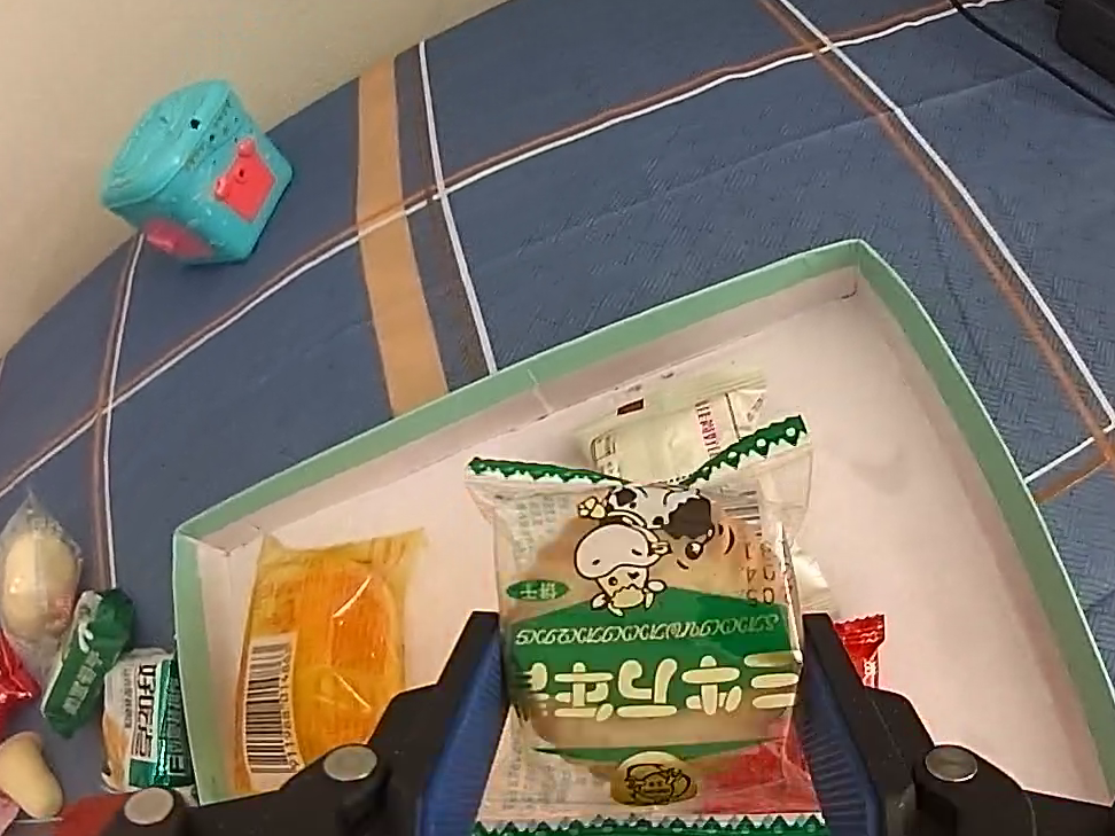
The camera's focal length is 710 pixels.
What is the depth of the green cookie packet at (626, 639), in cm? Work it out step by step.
Real size ≈ 4.7 cm
Edge pixels: (505, 643), (799, 635)
Size in the image = √((799 - 505)² + (643 - 635)²) = 294 px
Distance = focal length × real size / size in the image = 710 × 4.7 / 294 = 11.4 cm
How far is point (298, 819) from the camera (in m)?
0.064
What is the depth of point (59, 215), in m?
0.386
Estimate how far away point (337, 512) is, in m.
0.260
